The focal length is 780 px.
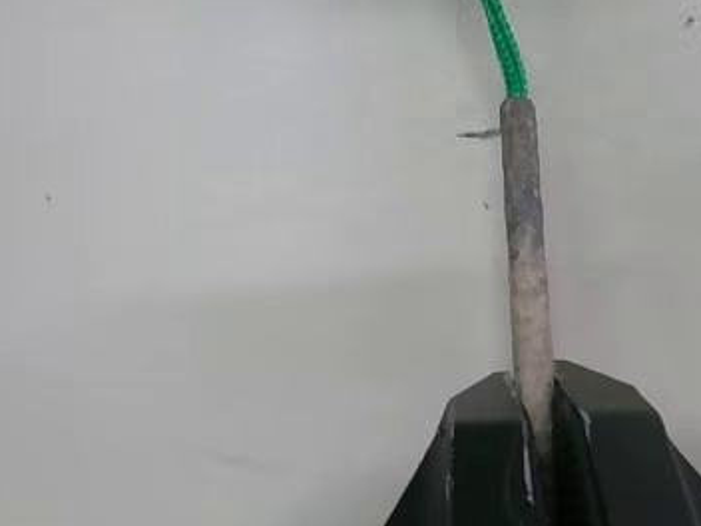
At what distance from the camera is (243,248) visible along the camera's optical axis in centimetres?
11.2

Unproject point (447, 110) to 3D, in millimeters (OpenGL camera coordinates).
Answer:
(14, 22, -117)

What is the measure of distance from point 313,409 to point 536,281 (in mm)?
34

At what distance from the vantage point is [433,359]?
10.2 cm

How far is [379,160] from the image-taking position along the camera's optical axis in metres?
0.115

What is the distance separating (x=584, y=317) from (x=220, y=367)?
0.049 metres

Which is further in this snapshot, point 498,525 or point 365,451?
point 365,451

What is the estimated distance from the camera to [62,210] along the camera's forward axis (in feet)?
0.386

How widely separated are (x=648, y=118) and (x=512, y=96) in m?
0.021

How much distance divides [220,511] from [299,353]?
0.022 metres

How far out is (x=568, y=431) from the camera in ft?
0.266

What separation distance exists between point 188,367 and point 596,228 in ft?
0.193

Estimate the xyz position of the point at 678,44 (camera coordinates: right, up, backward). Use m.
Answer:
(0.051, 0.034, -0.118)

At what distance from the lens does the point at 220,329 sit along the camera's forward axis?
0.108 meters

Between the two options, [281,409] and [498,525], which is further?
[281,409]

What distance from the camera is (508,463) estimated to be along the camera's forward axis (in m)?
0.069

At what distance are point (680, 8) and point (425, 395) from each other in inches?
2.93

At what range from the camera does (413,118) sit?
0.384 feet

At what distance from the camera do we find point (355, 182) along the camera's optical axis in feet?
0.374

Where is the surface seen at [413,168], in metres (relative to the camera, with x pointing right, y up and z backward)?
(0.009, 0.013, -0.114)
